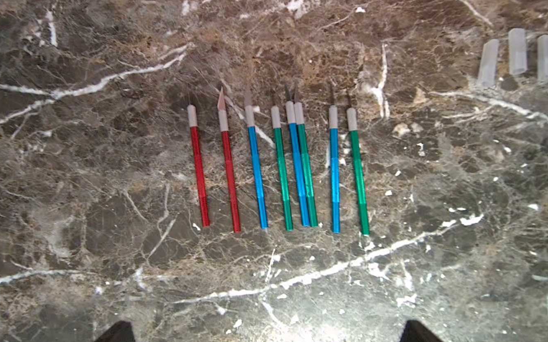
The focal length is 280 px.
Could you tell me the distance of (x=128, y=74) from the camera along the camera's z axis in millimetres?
290

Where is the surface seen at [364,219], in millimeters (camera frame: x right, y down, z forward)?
(86, 43, 264)

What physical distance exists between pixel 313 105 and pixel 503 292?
242 mm

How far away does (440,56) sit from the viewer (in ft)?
0.93

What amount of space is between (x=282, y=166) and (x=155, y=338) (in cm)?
20.1

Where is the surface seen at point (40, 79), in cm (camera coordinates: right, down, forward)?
(-25.2, -9.2, 29.3)

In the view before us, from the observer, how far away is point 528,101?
10.91 inches

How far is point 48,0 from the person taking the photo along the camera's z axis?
0.988ft

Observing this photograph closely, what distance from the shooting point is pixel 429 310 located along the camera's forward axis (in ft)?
0.85

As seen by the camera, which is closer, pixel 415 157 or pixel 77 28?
pixel 415 157

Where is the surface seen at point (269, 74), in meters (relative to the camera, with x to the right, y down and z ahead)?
(-0.005, -0.093, 0.286)

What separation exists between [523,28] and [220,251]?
36.3cm

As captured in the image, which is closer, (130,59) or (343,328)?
(343,328)

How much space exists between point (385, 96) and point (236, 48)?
15.9 centimetres

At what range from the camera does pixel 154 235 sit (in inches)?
10.75

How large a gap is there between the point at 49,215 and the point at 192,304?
17.3 centimetres

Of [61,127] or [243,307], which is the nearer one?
[243,307]

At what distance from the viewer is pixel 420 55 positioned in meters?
0.28

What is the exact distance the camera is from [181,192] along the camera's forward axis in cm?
27.7

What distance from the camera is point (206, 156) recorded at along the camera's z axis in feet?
0.92

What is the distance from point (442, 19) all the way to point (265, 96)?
192mm
